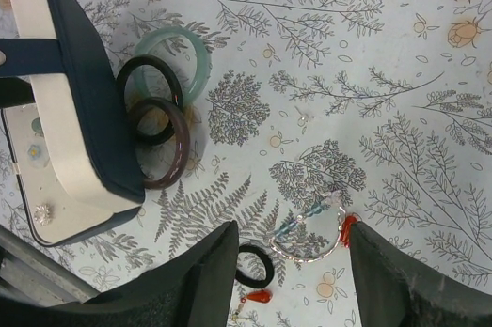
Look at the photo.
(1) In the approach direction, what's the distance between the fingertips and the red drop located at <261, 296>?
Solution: 37 millimetres
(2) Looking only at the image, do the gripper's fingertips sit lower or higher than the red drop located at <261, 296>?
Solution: higher
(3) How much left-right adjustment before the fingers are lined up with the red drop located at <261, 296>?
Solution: left: 26 millimetres
